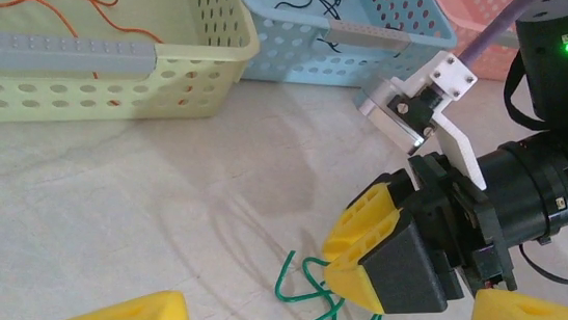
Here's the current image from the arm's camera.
To get to the yellow basket at pixel (116, 74), which way along the depth axis does the blue basket at pixel (381, 14) move, closer to the camera or farther from it?
(A) farther
(B) closer

(B) closer

In the image, is the yellow basket at pixel (116, 74) up or down from the blue basket at pixel (381, 14)?
(A) down
(B) up

(A) down

Pretend the robot grabs the blue basket at pixel (381, 14) and brings it to the yellow basket at pixel (116, 74). Does the gripper carry it left or right in the frame?
(A) left
(B) right

(A) left

